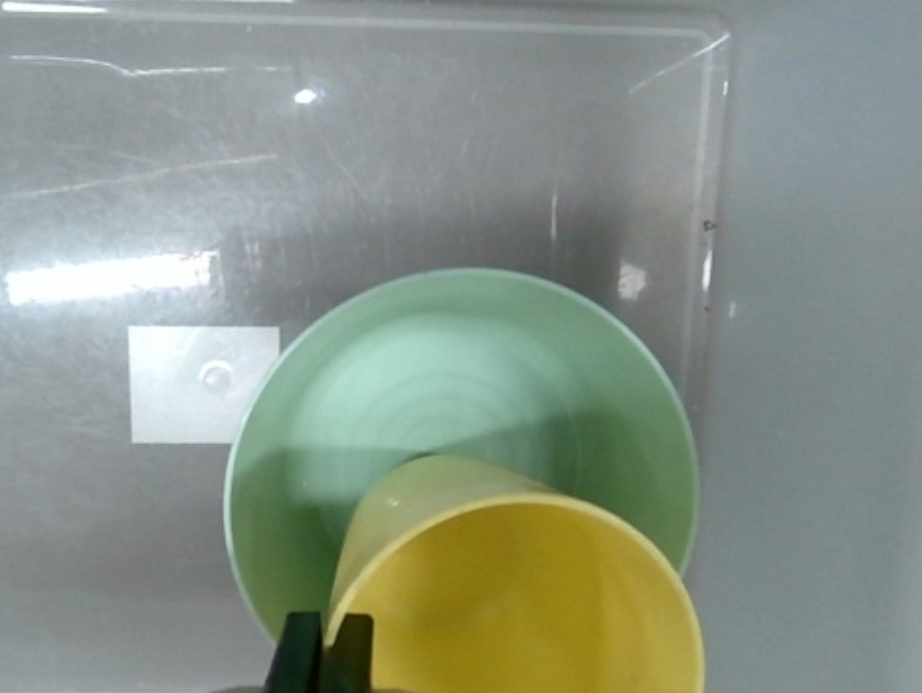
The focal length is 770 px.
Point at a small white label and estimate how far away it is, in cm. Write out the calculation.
Location: (194, 375)
Edge pixels: (203, 327), (203, 442)
Span in pixels = 442 − 327 = 115 px
Physical span ≈ 3.5 cm
Distance = focal length × physical span / span in pixels = 770 × 3.5 / 115 = 23.4 cm
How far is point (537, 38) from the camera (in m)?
0.22
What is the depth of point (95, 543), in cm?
23.8
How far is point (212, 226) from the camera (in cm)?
22.4
